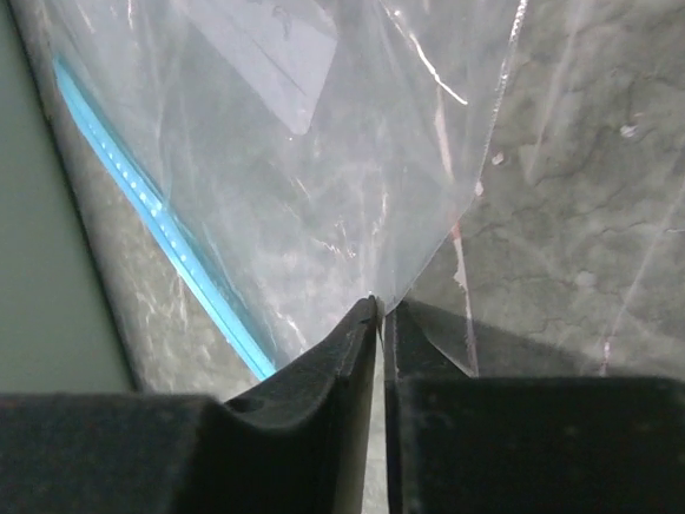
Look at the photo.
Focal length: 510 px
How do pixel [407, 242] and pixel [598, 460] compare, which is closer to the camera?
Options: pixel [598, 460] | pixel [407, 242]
pixel [598, 460]

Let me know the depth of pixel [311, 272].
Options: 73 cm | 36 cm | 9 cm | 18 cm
18 cm

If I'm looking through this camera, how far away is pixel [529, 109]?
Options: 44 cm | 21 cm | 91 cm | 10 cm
10 cm

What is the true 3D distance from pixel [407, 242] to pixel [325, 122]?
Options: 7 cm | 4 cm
4 cm

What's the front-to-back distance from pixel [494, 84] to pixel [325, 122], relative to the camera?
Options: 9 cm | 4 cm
4 cm

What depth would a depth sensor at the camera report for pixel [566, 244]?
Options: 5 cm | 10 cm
10 cm

